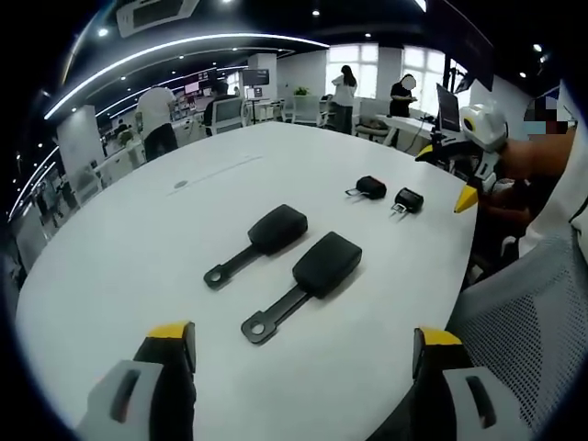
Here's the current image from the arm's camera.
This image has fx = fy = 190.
> Determine the distance from the surface at [416, 358] to the surface at [294, 159].
Approx. 481 millimetres
> Let me know the depth of the surface at [380, 316].
Approx. 179 millimetres
> Report the point-to-point distance between the surface at [264, 326] and the surface at [289, 99].
Approx. 4978 millimetres
> Judge whether the surface at [289, 99] lies more than 8100 millimetres away from the camera.
Nope
> Depth estimate for the surface at [294, 159], please.
Approx. 472 millimetres
> Could you estimate how far the surface at [416, 358] is from the camera?
Approx. 72 millimetres
> How much larger is the depth of the surface at [302, 83] than that of the surface at [406, 271]?
Approx. 3311 millimetres
